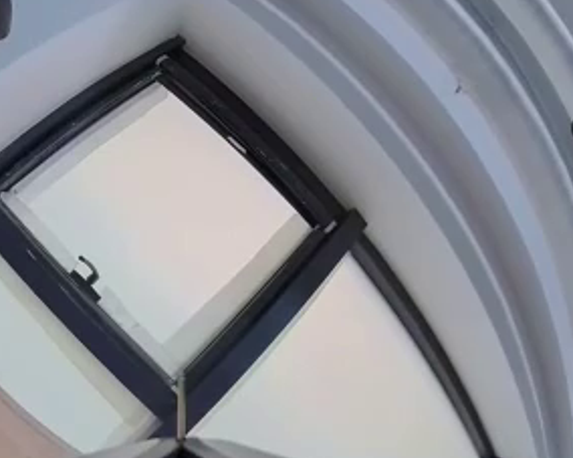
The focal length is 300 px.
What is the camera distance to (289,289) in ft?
2.94

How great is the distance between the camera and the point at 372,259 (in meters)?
1.13

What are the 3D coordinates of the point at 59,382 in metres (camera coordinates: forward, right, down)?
(0.564, -0.567, 0.391)

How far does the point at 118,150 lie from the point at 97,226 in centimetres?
25.8

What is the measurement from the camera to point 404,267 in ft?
3.67

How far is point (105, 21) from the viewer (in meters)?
0.63

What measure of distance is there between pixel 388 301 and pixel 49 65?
131.5 centimetres

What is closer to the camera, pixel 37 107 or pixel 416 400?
pixel 37 107

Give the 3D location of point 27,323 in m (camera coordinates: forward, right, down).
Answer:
(0.561, -0.654, 0.227)

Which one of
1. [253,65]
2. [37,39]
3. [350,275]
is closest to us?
[37,39]

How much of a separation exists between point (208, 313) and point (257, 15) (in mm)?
880

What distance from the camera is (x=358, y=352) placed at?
108.1 centimetres

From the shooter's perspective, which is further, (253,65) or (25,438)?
(253,65)

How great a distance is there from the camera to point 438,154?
3.349ft

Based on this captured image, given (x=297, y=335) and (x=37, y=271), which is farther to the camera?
(x=297, y=335)

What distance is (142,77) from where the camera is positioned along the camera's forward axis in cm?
88.6

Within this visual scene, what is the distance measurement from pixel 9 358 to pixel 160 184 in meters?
0.67

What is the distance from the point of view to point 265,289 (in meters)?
0.91

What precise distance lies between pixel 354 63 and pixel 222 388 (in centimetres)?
102.6

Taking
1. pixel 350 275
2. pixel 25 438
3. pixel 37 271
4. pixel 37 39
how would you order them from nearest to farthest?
pixel 25 438
pixel 37 39
pixel 37 271
pixel 350 275

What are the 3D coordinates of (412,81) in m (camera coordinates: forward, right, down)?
(0.930, 0.388, -0.435)

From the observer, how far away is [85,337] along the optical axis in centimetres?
61.1

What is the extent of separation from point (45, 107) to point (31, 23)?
23.0 centimetres
